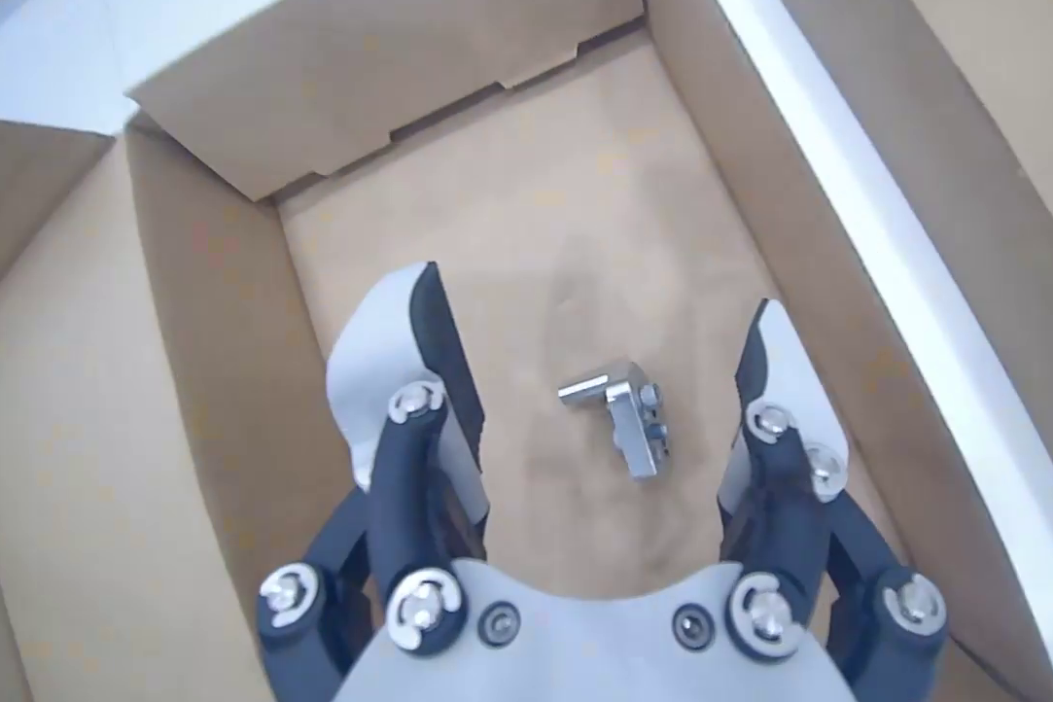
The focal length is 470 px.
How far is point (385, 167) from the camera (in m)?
0.215
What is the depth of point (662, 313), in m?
0.190
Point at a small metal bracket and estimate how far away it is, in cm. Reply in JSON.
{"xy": [626, 415], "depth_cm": 16.9}
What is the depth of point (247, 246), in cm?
18.4
